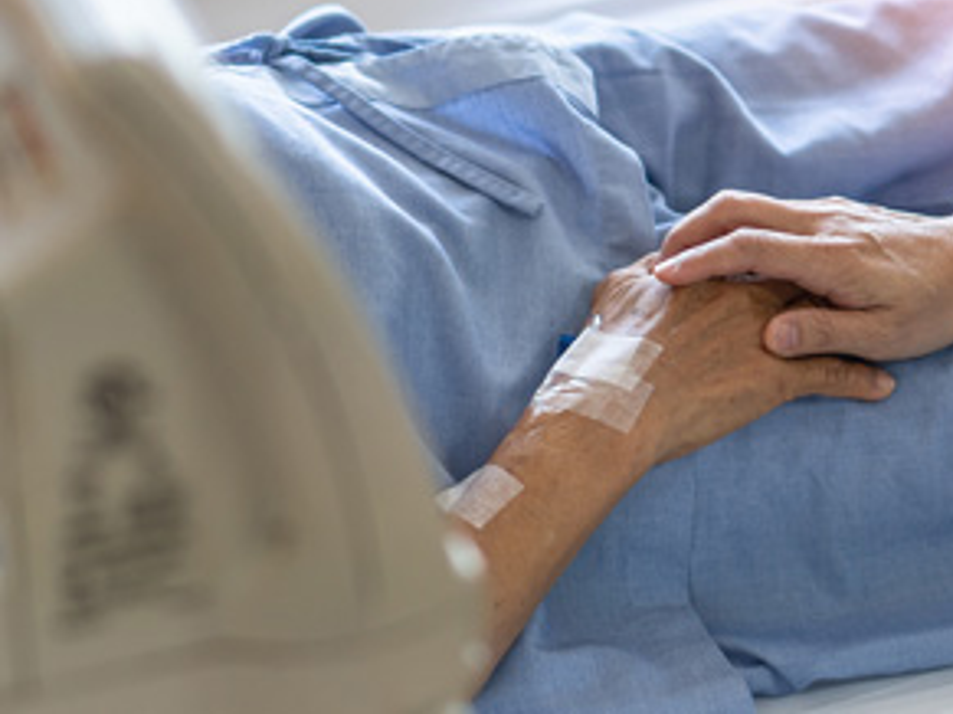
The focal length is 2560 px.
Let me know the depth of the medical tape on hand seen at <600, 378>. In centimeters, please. Estimated at 114.0 cm.
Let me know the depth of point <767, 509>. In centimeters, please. Estimated at 115.2 cm.
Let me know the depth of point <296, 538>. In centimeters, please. Estimated at 72.5 cm.
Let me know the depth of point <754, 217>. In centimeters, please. Estimated at 118.3 cm.
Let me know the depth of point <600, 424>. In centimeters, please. Estimated at 111.8 cm.
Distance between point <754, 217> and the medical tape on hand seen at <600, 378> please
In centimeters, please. About 10.8 cm.
